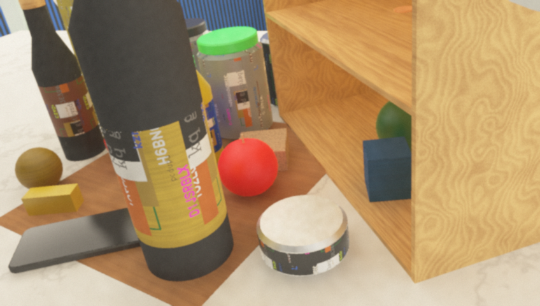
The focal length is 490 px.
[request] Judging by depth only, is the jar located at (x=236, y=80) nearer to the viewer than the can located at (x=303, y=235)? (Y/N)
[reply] N.
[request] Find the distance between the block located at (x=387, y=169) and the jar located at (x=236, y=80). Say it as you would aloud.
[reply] Twenty-five centimetres.
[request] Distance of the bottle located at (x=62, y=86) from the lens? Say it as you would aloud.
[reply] Sixty-five centimetres.
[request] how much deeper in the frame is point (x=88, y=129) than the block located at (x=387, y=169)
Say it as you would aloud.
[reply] Twenty centimetres.
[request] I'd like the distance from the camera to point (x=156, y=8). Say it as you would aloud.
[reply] Thirty-five centimetres.
